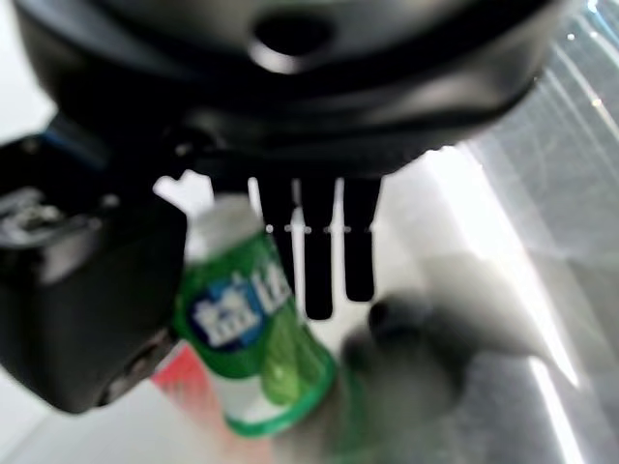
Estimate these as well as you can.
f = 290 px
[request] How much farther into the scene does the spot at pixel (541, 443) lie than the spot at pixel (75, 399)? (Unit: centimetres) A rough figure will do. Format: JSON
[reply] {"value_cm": 3}
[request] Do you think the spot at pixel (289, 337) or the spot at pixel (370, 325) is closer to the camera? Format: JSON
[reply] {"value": "spot at pixel (289, 337)"}
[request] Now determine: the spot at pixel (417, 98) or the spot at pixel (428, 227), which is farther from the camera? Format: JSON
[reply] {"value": "spot at pixel (428, 227)"}
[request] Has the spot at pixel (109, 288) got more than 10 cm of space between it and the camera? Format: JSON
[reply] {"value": false}
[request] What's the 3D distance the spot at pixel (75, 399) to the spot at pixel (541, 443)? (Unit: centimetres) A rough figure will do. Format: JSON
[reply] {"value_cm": 15}
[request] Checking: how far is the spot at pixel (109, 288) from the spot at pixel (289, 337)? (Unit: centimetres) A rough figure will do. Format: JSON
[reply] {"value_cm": 6}
